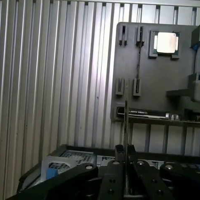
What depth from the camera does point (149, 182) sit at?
0.265 ft

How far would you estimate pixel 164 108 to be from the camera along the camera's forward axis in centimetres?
34.2

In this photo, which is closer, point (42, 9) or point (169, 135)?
point (169, 135)

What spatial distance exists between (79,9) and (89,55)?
10.7 cm

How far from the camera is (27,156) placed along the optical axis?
38.2 centimetres

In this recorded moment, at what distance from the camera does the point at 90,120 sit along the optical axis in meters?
0.368

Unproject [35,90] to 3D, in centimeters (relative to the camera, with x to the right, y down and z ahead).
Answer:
(-14.6, -2.2, 38.2)

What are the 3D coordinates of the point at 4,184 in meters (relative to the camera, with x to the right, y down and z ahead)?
(-0.221, 0.195, 0.390)

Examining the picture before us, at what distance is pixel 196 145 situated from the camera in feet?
1.120

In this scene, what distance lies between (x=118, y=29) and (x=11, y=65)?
0.847ft

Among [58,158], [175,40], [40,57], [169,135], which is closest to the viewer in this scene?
[58,158]

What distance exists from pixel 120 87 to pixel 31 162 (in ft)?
0.865

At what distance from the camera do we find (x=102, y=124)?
0.365 metres

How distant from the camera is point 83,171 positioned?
0.095 m

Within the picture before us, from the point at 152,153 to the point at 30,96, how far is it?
298mm

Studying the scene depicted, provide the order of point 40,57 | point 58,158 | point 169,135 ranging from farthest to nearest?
1. point 40,57
2. point 169,135
3. point 58,158

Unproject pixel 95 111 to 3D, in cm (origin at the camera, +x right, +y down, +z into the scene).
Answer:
(-0.9, 2.5, 36.6)

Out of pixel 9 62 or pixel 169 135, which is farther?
pixel 9 62

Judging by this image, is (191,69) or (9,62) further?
(9,62)

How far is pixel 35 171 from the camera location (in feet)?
0.775

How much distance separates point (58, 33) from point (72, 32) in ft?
0.101

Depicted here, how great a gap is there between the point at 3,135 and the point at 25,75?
151 millimetres

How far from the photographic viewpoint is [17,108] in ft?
1.269
